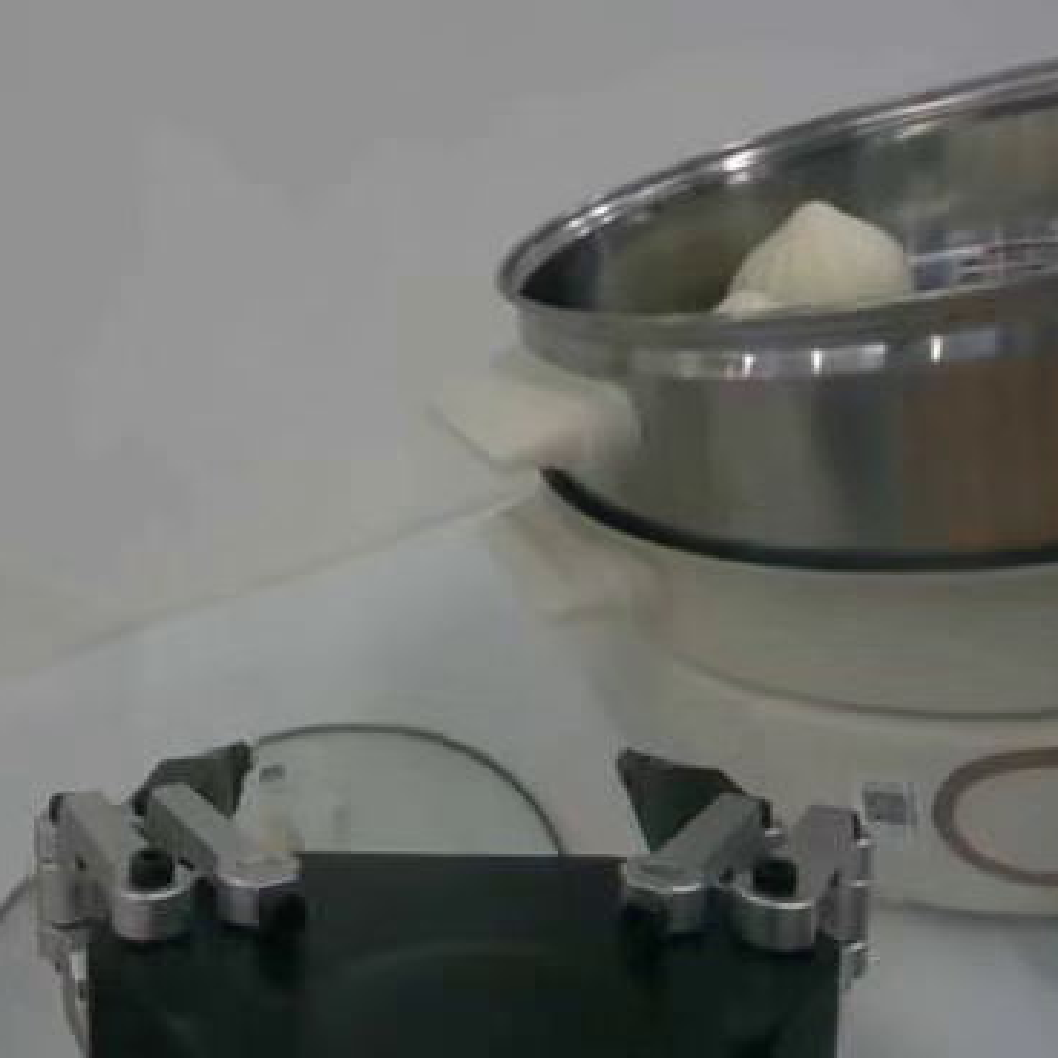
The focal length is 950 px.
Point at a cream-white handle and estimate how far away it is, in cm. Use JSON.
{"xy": [541, 418], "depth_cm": 29.6}
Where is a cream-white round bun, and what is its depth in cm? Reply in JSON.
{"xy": [829, 260], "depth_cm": 38.1}
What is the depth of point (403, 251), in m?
0.606
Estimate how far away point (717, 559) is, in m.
0.285
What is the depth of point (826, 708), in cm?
30.1
